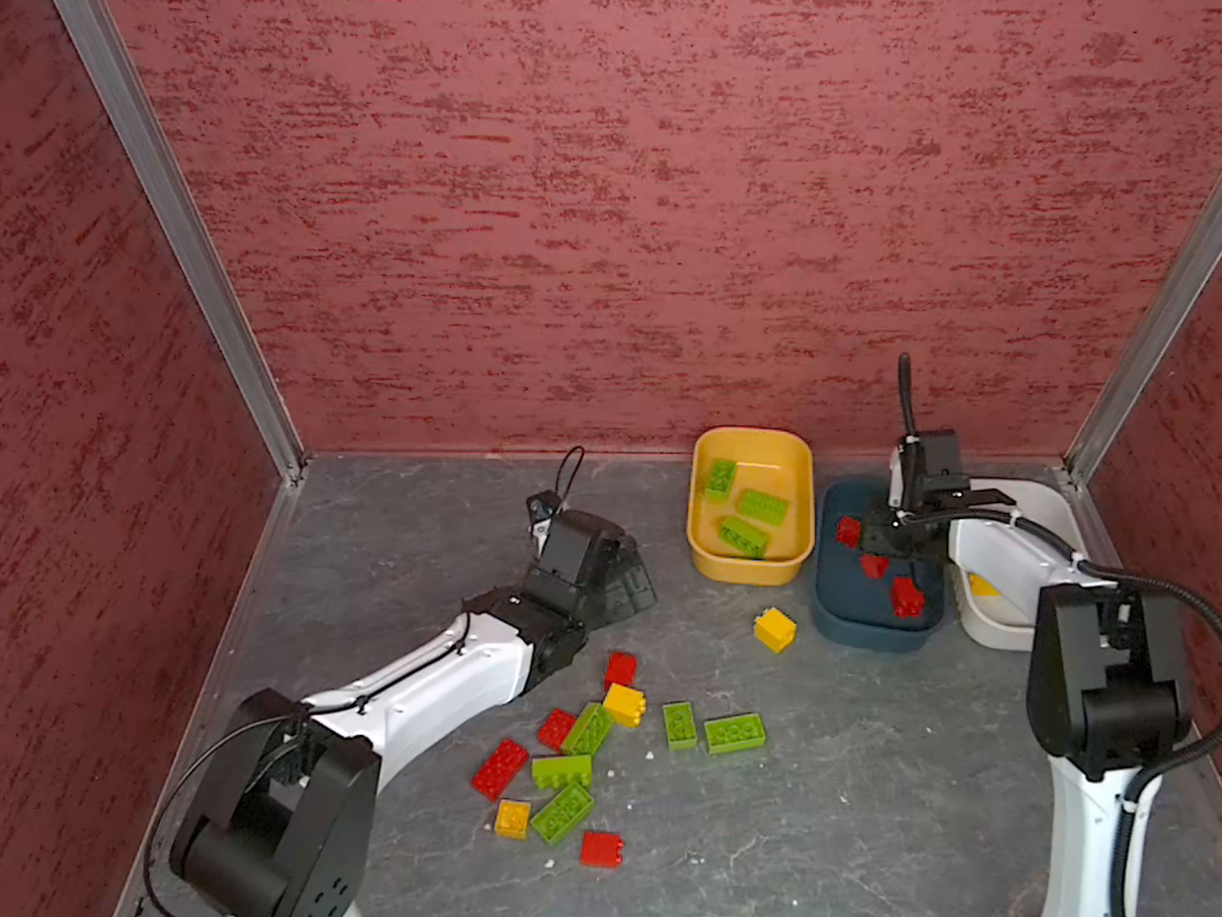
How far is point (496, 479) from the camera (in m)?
1.219
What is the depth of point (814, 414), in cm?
120.8
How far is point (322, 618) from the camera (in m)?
1.061
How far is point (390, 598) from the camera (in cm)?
107.9
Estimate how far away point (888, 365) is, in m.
1.142
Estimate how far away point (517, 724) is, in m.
0.962
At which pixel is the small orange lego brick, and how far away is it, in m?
(512, 820), 0.883 m
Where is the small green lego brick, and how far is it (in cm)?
(680, 723), 94.7 cm
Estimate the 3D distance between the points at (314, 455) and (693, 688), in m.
0.689
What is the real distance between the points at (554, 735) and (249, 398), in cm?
65.4
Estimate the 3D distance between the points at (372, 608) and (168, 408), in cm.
33.4
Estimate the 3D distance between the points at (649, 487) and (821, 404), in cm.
27.6
